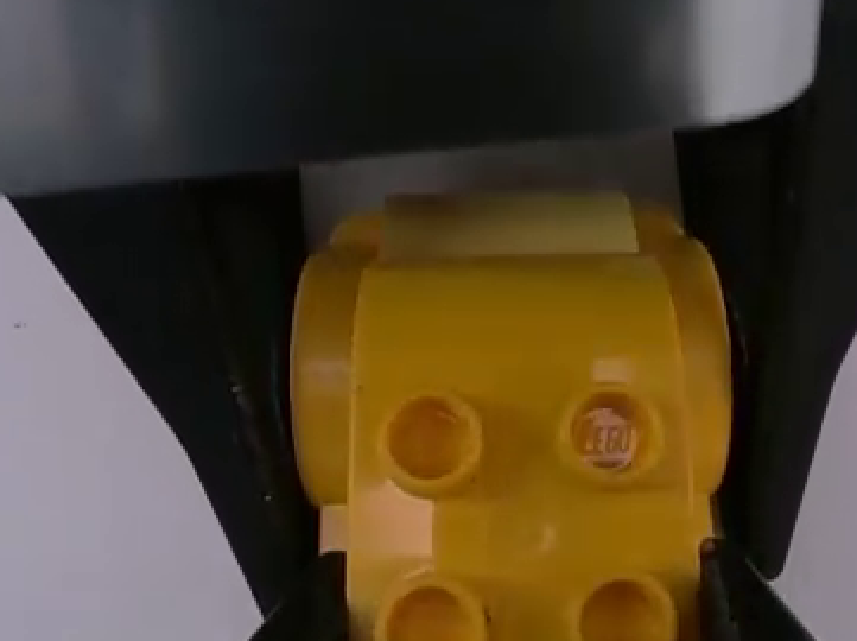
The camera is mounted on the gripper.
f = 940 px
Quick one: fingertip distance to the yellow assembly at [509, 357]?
0.028 m
